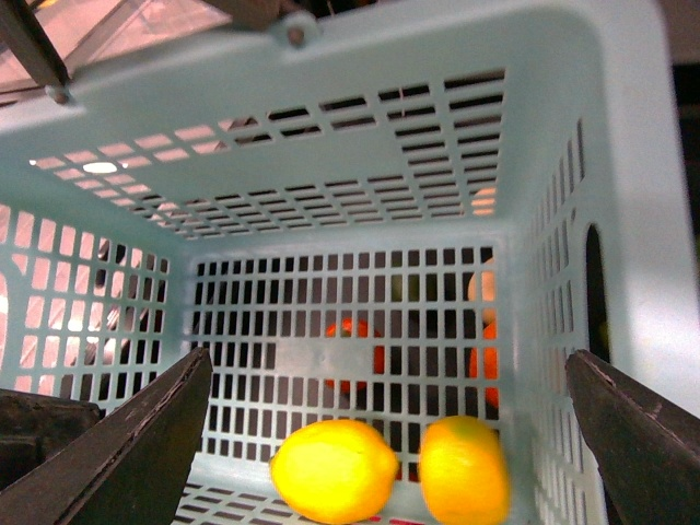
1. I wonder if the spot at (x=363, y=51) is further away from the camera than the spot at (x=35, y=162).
Nope.
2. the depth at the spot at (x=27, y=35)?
18.3cm.
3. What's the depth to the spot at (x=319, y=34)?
17.6cm.
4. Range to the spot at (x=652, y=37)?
13.3cm.
